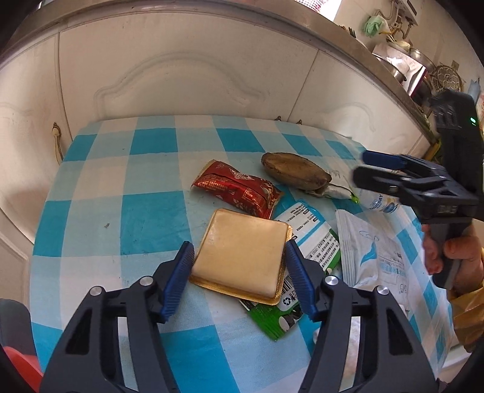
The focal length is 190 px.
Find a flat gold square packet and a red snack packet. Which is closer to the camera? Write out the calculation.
Flat gold square packet: at (242, 259), depth ≈ 11.2 cm
Red snack packet: at (237, 188), depth ≈ 15.5 cm
Compare the depths: 11.2 < 15.5
Closer: flat gold square packet
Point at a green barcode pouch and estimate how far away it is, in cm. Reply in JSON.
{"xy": [305, 247], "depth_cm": 13.7}
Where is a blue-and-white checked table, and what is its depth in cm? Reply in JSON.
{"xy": [151, 218], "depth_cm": 13.5}
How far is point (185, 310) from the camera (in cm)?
9.9
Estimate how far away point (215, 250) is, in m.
0.12
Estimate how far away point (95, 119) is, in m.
0.20
